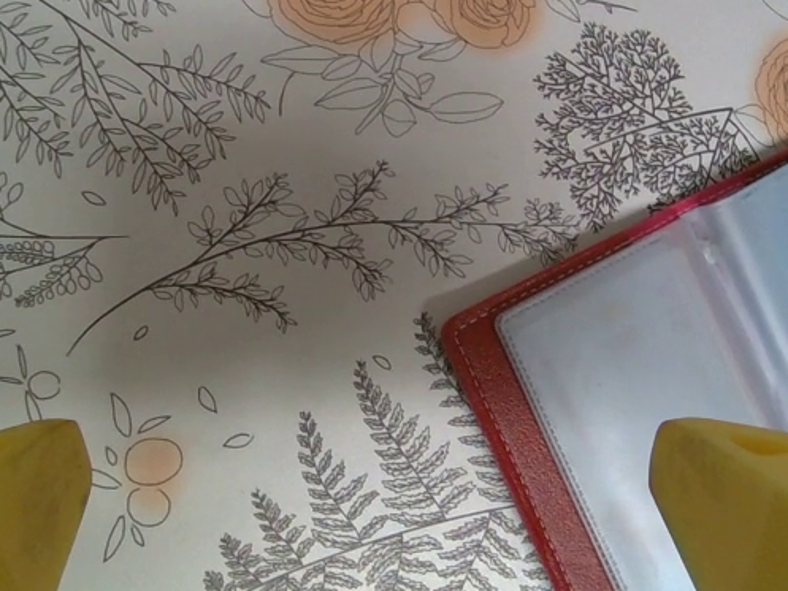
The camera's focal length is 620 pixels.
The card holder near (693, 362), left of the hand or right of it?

Pretty sure it's right.

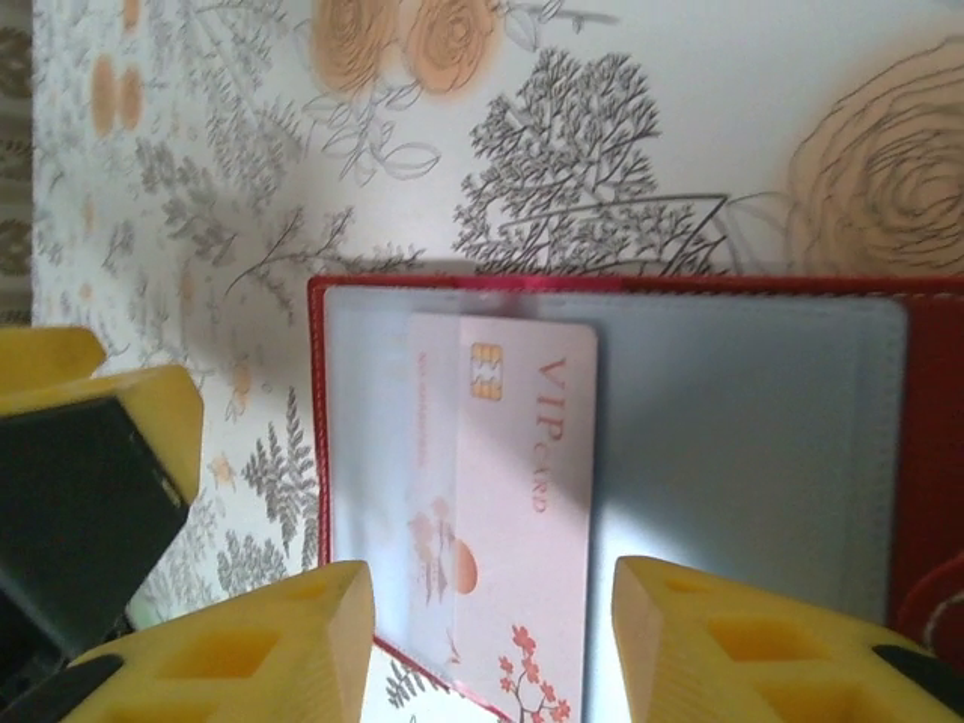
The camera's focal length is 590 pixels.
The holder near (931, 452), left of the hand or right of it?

Pretty sure it's right.

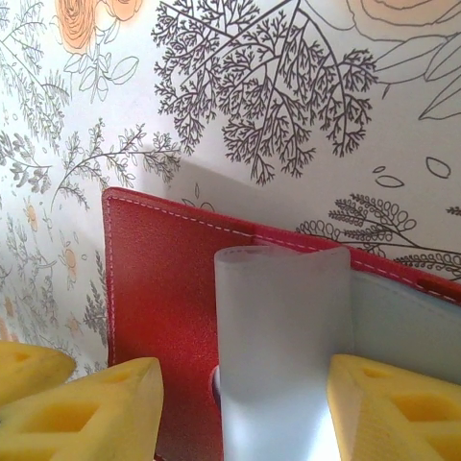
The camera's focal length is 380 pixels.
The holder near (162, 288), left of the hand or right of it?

Pretty sure it's left.

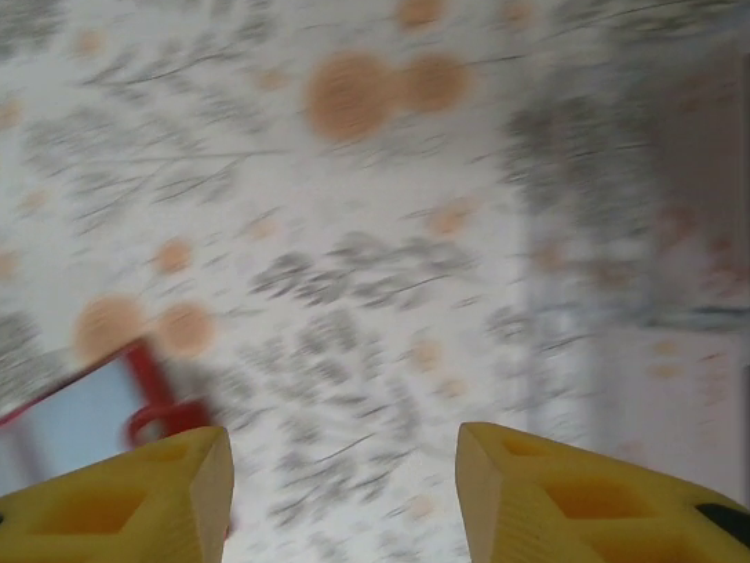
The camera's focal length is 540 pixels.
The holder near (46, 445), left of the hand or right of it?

Pretty sure it's left.

